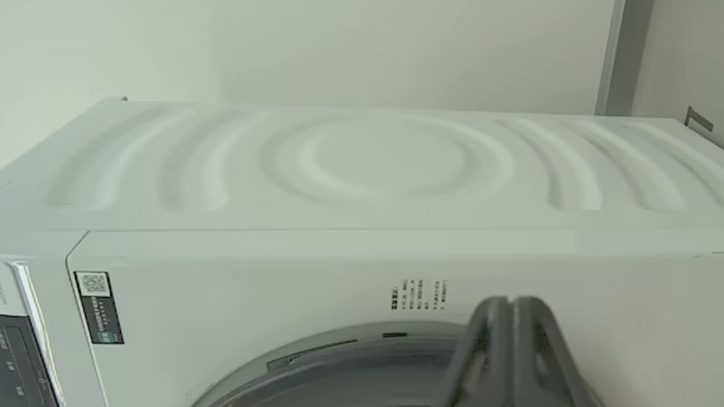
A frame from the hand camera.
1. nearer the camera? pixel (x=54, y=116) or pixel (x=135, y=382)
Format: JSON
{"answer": "pixel (x=135, y=382)"}
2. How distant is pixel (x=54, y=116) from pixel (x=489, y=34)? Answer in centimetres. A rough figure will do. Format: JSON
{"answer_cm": 74}
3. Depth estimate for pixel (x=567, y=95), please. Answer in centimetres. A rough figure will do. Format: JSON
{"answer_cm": 115}
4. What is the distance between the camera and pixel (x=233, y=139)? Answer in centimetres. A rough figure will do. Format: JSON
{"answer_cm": 80}
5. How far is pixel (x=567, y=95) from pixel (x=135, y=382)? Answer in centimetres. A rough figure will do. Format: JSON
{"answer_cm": 90}
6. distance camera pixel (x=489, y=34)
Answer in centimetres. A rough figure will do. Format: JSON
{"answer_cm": 111}
